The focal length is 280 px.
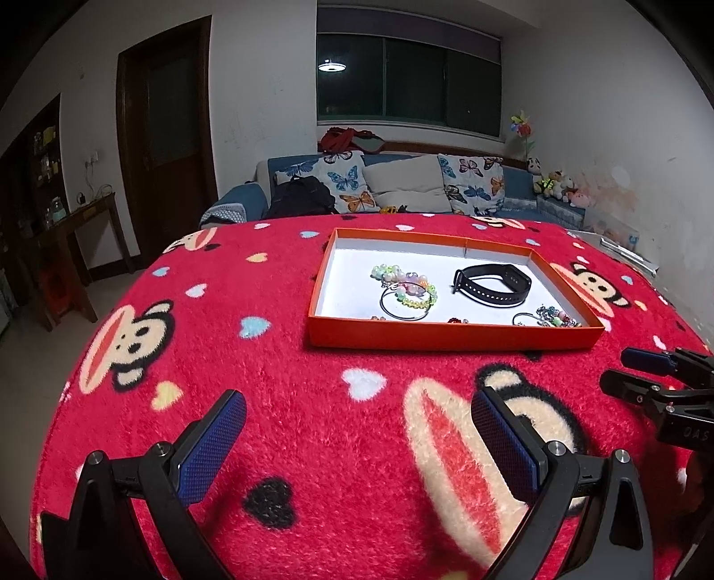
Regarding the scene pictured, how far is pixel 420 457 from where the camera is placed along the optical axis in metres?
0.144

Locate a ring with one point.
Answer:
[551,315]

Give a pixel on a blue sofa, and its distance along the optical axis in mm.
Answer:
(520, 183), 1899 mm

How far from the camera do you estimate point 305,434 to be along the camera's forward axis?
158 mm

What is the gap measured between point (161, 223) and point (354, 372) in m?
2.391

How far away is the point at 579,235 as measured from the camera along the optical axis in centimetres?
55.3

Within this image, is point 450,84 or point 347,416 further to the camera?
point 450,84

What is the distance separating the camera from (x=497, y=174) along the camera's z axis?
1.758m

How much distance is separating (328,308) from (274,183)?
170.6 cm

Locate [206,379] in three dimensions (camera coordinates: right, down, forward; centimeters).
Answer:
(-11.9, 5.5, 18.8)

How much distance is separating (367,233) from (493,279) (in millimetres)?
174

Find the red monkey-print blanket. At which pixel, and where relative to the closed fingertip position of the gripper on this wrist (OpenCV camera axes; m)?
[277, 384], offset (-0.059, 0.019, 0.059)

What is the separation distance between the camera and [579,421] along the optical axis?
14.7cm

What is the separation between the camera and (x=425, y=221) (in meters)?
0.490

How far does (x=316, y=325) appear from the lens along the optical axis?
20.3 centimetres

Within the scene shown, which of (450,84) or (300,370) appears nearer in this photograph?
(300,370)

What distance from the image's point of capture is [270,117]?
151.4 centimetres

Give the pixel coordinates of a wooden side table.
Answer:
[76,222]

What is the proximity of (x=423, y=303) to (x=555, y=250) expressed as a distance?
36.7 cm

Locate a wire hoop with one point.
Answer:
[408,289]

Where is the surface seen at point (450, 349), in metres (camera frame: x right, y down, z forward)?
(0.076, 0.032, 0.214)

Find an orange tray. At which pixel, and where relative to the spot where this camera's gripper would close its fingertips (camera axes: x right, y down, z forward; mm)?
(451,336), offset (73, -15, 73)

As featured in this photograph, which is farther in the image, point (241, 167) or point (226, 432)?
point (241, 167)
